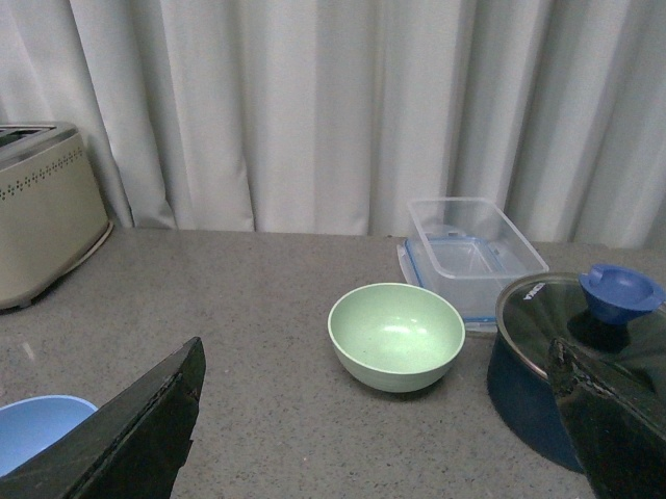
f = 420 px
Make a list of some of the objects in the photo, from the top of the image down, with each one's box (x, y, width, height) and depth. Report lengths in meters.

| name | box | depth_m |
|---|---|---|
| beige toaster | [0, 123, 112, 186] | 0.567 |
| clear plastic container | [399, 198, 149, 129] | 0.653 |
| blue bowl | [579, 264, 87, 61] | 0.330 |
| light green bowl | [328, 283, 137, 110] | 0.466 |
| blue bowl | [0, 395, 97, 81] | 0.334 |

